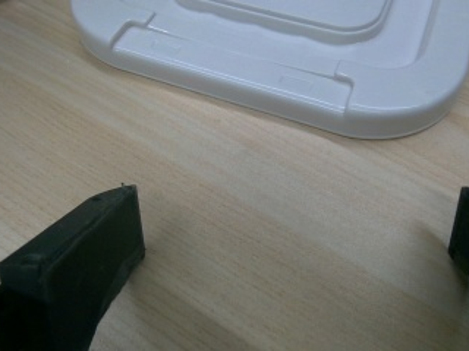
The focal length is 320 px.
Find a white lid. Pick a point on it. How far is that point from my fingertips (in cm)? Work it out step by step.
Where the fingertips would meet: at (292, 193), depth: about 11.2 cm
White lid: at (280, 50), depth: about 12.6 cm
Ahead = object depth - fingertip depth = 12.6 - 11.2 = 1.4 cm
Right of the fingertips: about -0.4 cm
Down from the fingertips: about -5.6 cm
Distance = sqrt(ahead^2 + right^2 + down^2) = sqrt(1.4^2 + (-0.4)^2 + (-5.6)^2) = 5.8 cm
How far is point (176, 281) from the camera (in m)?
0.093
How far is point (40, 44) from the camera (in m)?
0.138
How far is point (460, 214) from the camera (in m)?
0.079
